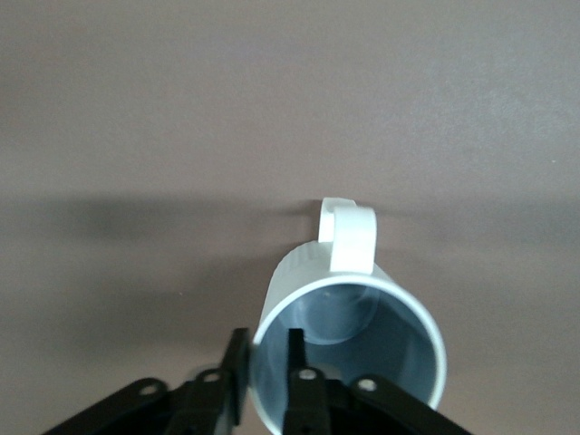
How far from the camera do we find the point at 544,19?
205 mm

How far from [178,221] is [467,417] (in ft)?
0.799

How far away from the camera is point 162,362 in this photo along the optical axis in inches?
9.87

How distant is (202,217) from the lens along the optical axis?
0.765 ft

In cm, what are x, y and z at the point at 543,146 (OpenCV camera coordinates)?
(15.6, -4.5, 21.6)

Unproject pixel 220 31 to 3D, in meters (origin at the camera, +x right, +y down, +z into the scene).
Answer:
(-0.044, -0.116, 0.215)

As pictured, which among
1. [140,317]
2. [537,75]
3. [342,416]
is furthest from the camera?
[140,317]

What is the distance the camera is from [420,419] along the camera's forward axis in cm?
9.3

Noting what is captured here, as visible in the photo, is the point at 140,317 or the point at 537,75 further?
the point at 140,317

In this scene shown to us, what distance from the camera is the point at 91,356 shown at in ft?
0.829

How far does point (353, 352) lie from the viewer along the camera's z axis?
21.5 centimetres

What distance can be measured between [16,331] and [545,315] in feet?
1.213

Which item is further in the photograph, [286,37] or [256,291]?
[256,291]

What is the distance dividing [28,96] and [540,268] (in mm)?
352

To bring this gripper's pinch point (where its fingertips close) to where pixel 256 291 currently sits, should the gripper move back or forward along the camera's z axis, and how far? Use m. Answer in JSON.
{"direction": "forward", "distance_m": 0.075}

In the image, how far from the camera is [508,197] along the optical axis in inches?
8.71

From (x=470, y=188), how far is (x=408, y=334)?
108 mm

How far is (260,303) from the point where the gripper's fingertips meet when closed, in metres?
0.077

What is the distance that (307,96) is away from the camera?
218 mm

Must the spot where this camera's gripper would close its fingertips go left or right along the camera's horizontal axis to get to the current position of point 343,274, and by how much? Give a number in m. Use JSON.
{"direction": "right", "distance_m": 0.031}

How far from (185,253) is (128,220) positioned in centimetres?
4.4

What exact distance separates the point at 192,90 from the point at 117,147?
0.063 meters

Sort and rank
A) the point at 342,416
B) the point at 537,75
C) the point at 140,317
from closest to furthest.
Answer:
the point at 342,416 → the point at 537,75 → the point at 140,317

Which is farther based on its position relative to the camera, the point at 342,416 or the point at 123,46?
the point at 123,46

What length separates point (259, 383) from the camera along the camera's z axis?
0.471 ft

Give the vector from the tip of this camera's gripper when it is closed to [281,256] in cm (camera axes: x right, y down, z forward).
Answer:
(0.4, -3.4, 7.0)

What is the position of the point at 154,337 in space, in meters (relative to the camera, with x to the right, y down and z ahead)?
(-0.098, 0.085, 0.248)
